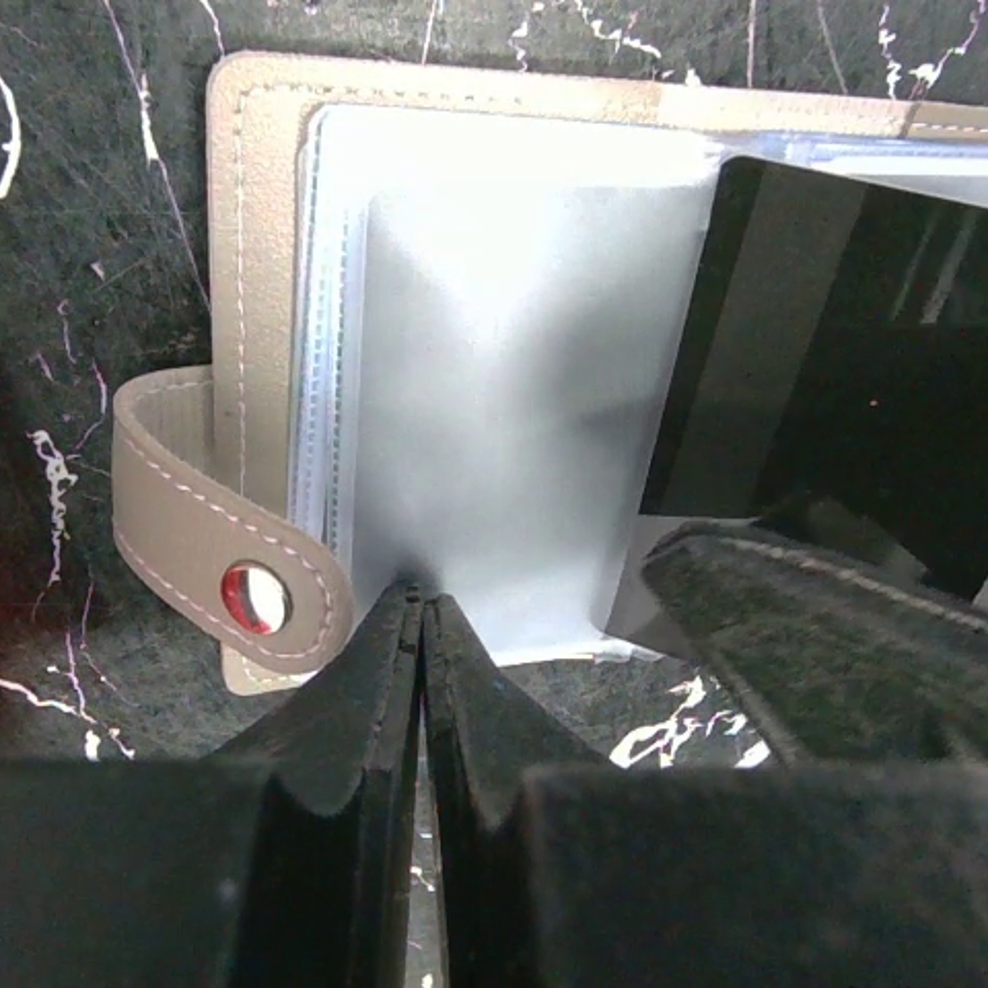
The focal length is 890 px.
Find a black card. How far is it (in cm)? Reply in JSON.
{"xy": [912, 324], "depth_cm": 12.3}
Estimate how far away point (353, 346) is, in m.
0.126
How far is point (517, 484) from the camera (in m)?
0.143
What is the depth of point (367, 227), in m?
0.118
